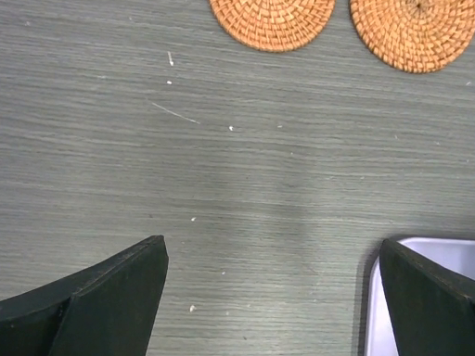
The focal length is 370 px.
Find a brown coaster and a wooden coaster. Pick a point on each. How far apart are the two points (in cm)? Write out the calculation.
Brown coaster: at (417, 24), depth ≈ 28.4 cm
Wooden coaster: at (270, 15), depth ≈ 27.0 cm
Gap across the image ≈ 11.5 cm
Depth gap = 28.4 − 27.0 = 1.4 cm
Total distance = √(gap across the image² + depth gap²) = √(11.5² + 1.4²) = 11.6 cm
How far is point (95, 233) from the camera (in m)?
0.259
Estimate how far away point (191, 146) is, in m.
0.268
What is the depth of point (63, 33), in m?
0.257
